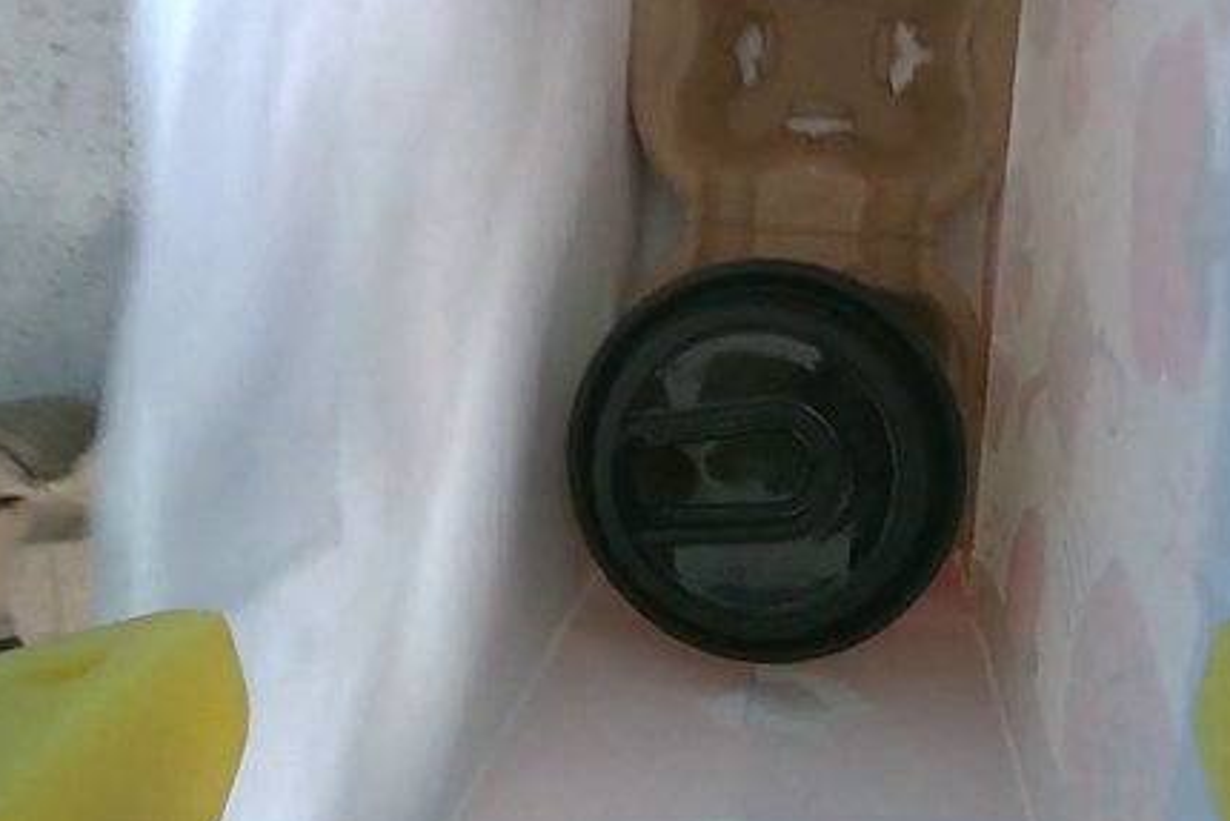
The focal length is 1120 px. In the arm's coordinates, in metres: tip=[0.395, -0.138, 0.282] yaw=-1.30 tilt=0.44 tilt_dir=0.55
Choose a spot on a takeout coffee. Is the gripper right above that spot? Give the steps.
Takeout coffee: pixel (768, 459)
Going straight down, the gripper lands at: (809, 387)
Offset right in the picture ~ -0.009 m
Offset up in the picture ~ -0.016 m
Picture right, in the arm's axes = (cos(yaw), sin(yaw)) = (cos(-1.30), sin(-1.30)) = (0.267, -0.964)
Picture up, in the arm's axes = (-sin(yaw), cos(yaw)) = (0.964, 0.267)
Move = offset right * picture right + offset up * picture up = -0.009 * (0.267, -0.964) + (-0.016) * (0.964, 0.267) = (-0.018, 0.004) m
Goal = tip + move = (0.395, -0.138) + (-0.018, 0.004) = (0.377, -0.134) m
Length of the move = sqrt((-0.018)**2 + 0.004**2) = 0.018 m
Lined up (within 0.02 m)? 0.018 < 0.02, so yes
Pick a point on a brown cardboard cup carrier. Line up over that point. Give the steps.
Brown cardboard cup carrier: pixel (830, 52)
Going straight down, the gripper lands at: (809, 387)
Offset right in the picture ~ 0.001 m
Offset up in the picture ~ 0.087 m
Picture right, in the arm's axes = (cos(yaw), sin(yaw)) = (cos(-1.30), sin(-1.30)) = (0.267, -0.964)
Picture up, in the arm's axes = (-sin(yaw), cos(yaw)) = (0.964, 0.267)
Move = offset right * picture right + offset up * picture up = 0.001 * (0.267, -0.964) + 0.087 * (0.964, 0.267) = (0.084, 0.022) m
Goal = tip + move = (0.395, -0.138) + (0.084, 0.022) = (0.479, -0.116) m
Length of the move = sqrt(0.084**2 + 0.022**2) = 0.087 m
Lined up already (within 0.02 m)? 0.087 >= 0.02, so no
